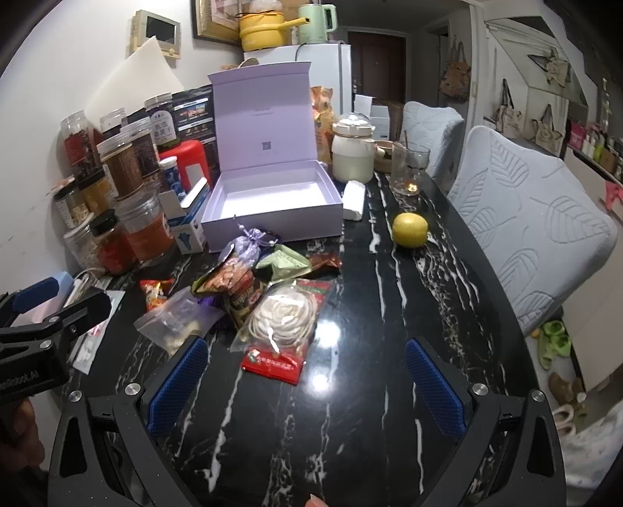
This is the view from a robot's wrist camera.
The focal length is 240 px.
Q: Where in the image do you see the lilac drawstring pouch, and how far from the camera (in mm)?
A: x=249, y=243, 328 millimeters
Q: Need depth of the red snack packet at x=155, y=291 from the camera. Report lengths in mm.
A: 266 millimeters
Q: Where in the image do you see the yellow fruit, and how far from the camera (in mm)?
A: x=409, y=230, 324 millimeters
